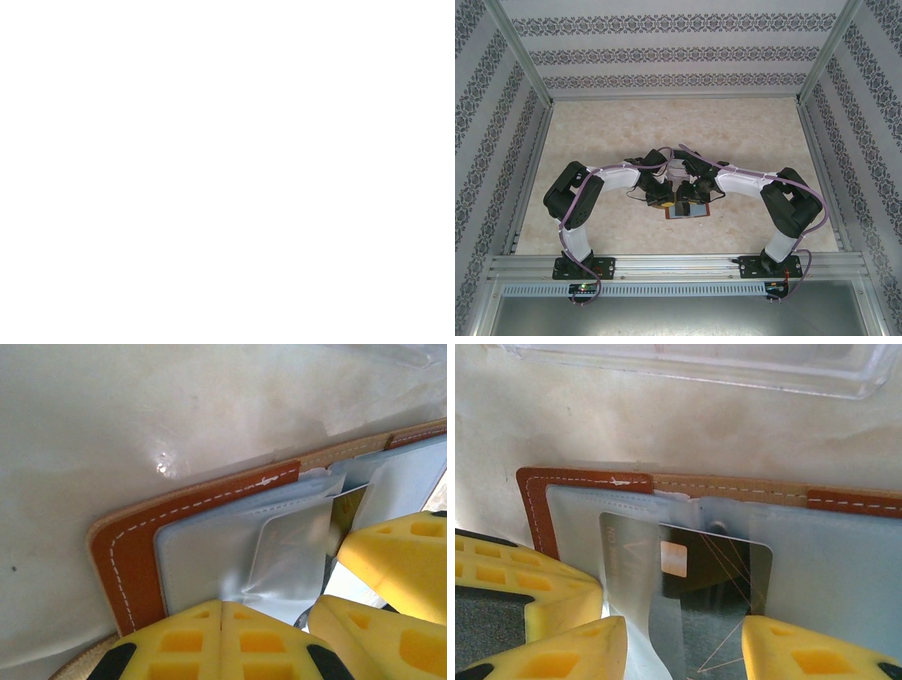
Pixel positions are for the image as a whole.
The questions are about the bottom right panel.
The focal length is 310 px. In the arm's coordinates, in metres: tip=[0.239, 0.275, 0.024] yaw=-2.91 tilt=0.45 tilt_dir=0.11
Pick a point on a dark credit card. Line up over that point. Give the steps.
Dark credit card: pixel (716, 580)
Going straight down, the gripper lands at: (699, 610)
Offset right in the picture ~ 0.005 m
Offset up in the picture ~ 0.012 m
Picture right, in the arm's axes = (cos(yaw), sin(yaw)) = (cos(-2.91), sin(-2.91)) = (-0.973, -0.230)
Picture up, in the arm's axes = (-sin(yaw), cos(yaw)) = (0.230, -0.973)
Move = offset right * picture right + offset up * picture up = 0.005 * (-0.973, -0.230) + 0.012 * (0.230, -0.973) = (-0.002, -0.013) m
New position = tip + move = (0.239, 0.275) + (-0.002, -0.013) = (0.237, 0.262) m
Distance to move = sqrt((-0.002)**2 + (-0.013)**2) = 0.013 m
Lined up before the move (within 0.02 m)? 0.013 < 0.02, so yes
